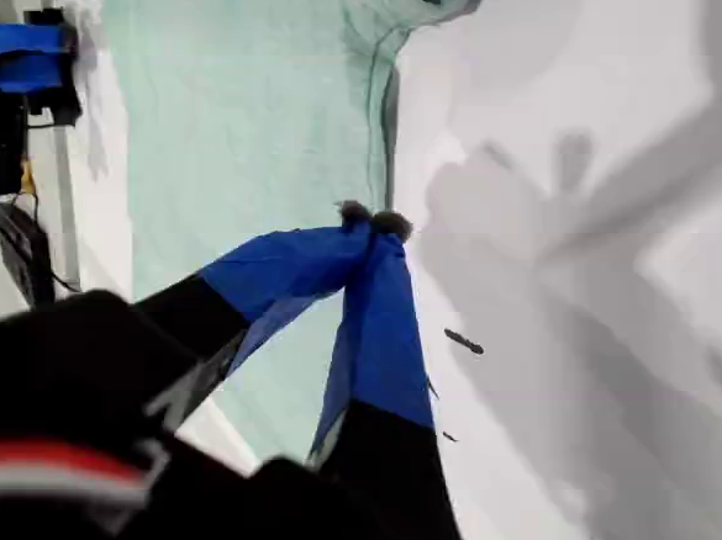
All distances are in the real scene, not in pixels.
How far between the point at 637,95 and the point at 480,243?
62mm

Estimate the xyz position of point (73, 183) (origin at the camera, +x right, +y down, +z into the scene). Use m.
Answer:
(-0.274, -0.083, 0.579)

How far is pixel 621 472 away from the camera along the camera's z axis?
168 millimetres

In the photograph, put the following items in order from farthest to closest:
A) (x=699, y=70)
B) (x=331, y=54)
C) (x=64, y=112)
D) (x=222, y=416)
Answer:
(x=64, y=112) > (x=222, y=416) > (x=331, y=54) > (x=699, y=70)

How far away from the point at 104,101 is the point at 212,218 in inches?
7.93

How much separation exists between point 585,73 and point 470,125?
0.127ft

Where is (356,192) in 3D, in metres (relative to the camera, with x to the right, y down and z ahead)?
(-0.002, -0.030, 0.235)

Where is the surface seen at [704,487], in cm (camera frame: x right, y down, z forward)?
(8.5, 5.4, 15.2)

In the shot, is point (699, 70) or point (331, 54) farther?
point (331, 54)

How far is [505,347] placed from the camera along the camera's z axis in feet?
0.627

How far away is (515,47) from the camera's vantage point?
6.85 inches

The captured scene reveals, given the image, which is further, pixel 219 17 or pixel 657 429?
pixel 219 17

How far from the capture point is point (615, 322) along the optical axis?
0.535 ft

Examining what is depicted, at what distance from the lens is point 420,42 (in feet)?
0.655

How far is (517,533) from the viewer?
19.8 centimetres

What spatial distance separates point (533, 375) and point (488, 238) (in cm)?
4.4

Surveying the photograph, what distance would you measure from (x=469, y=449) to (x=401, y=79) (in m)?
0.129

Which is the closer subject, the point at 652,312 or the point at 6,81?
the point at 652,312

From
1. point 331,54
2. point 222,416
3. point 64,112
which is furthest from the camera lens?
point 64,112

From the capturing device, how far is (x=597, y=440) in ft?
0.563

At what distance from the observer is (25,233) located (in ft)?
2.380

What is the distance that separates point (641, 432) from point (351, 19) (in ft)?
0.546

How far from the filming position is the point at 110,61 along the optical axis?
1.454 ft
